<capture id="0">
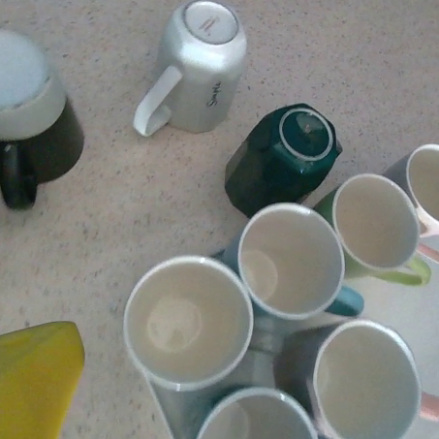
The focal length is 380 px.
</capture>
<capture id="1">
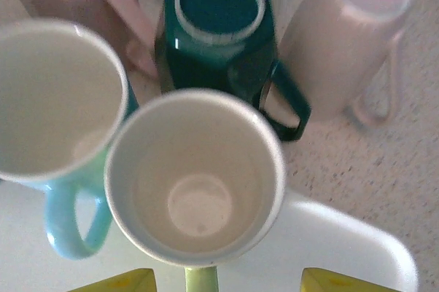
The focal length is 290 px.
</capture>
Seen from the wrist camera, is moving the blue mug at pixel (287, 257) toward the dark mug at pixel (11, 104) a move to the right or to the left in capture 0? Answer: left
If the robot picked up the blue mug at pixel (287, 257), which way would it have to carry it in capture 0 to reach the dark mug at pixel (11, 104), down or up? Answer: up
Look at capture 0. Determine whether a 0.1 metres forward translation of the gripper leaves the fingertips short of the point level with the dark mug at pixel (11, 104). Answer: Yes
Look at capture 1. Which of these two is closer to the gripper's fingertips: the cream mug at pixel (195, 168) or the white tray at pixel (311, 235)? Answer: cream mug
